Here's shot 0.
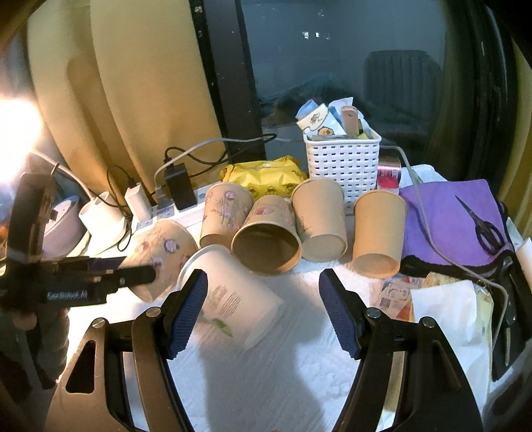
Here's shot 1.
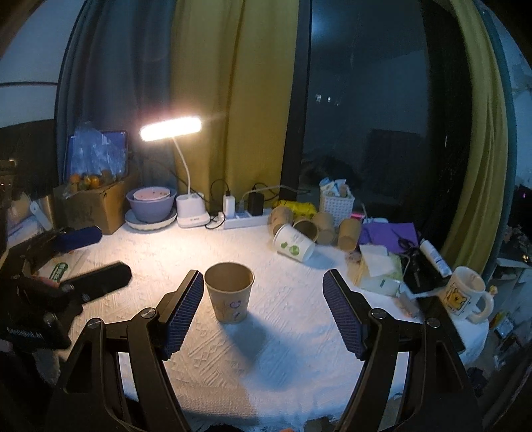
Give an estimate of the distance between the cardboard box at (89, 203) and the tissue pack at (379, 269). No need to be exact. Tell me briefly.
Around 728 mm.
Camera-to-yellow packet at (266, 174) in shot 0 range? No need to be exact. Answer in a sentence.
The yellow packet at (266, 174) in shot 0 sits about 289 mm away.
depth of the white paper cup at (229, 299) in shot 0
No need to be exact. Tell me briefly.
148 mm.
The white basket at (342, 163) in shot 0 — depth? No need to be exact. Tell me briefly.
Close to 236 mm.
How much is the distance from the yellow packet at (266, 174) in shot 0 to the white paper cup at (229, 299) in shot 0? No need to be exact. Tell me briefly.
About 190 mm, straight-line.
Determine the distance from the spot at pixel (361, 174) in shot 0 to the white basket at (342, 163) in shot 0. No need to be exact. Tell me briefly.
Somewhere around 30 mm.
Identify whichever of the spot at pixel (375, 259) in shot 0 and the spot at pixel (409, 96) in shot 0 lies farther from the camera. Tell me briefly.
The spot at pixel (409, 96) in shot 0, I'd say.
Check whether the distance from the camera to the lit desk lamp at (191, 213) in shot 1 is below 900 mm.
Yes
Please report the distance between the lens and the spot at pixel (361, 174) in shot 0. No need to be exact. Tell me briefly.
Somewhere near 240 mm.
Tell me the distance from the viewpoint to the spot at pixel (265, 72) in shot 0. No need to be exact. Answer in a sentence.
The spot at pixel (265, 72) in shot 0 sits about 290 mm away.
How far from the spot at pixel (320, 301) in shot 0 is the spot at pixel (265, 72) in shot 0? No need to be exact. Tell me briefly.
That's roughly 354 mm.
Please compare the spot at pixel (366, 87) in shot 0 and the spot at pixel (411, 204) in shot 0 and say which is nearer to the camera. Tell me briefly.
That's the spot at pixel (411, 204) in shot 0.
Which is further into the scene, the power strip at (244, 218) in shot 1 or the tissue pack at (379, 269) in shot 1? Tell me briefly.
The power strip is the farther one.
